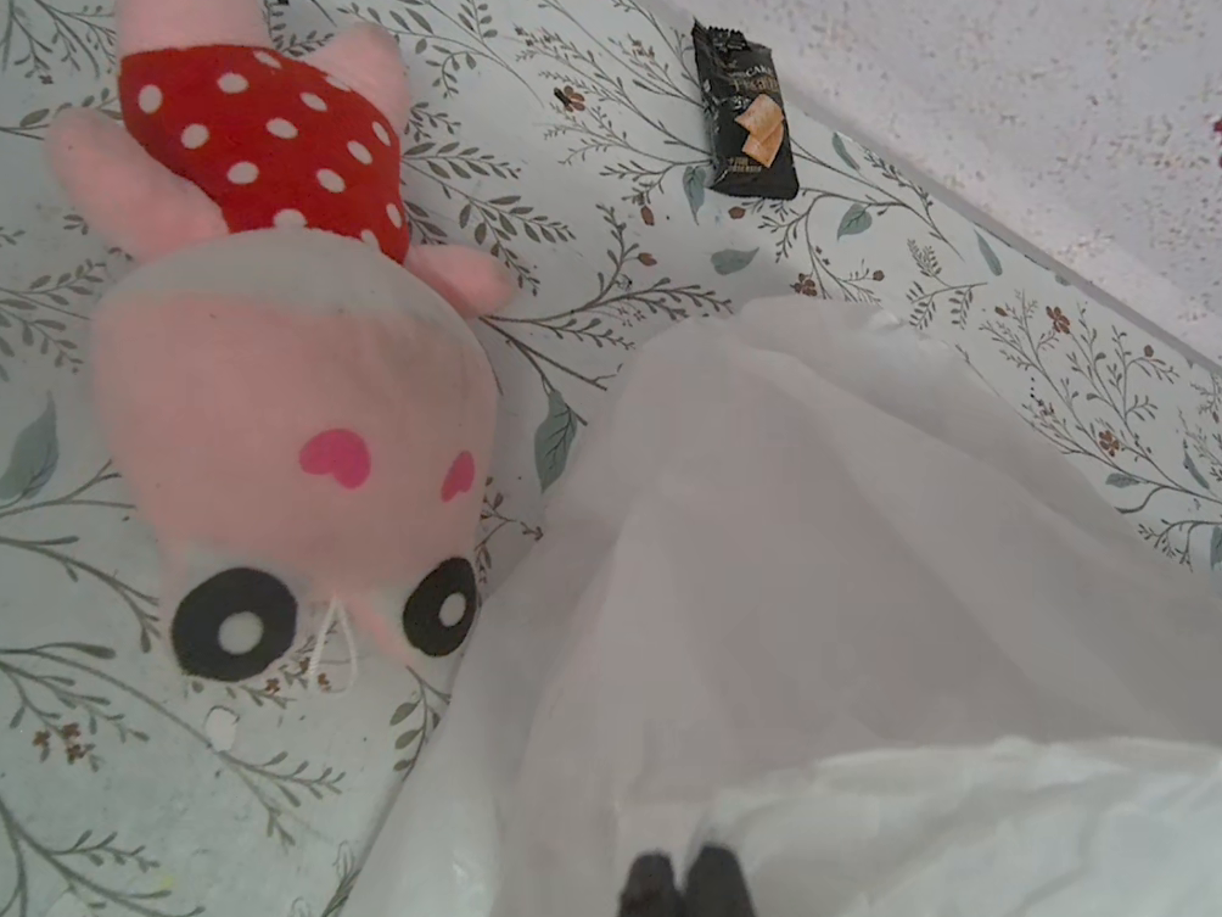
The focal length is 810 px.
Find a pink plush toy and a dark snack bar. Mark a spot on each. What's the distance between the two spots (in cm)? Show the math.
Pink plush toy: pixel (292, 373), depth ~ 20.0 cm
Dark snack bar: pixel (730, 59), depth ~ 41.3 cm
Offset across the image ~ 19.9 cm
Depth offset = 41.3 - 20.0 = 21.3 cm
Total distance = sqrt(offset across the image**2 + depth offset**2) = sqrt(19.9**2 + 21.3**2) = 29.1 cm
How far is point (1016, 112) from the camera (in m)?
0.485
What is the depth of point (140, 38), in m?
0.244
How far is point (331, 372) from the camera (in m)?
0.204
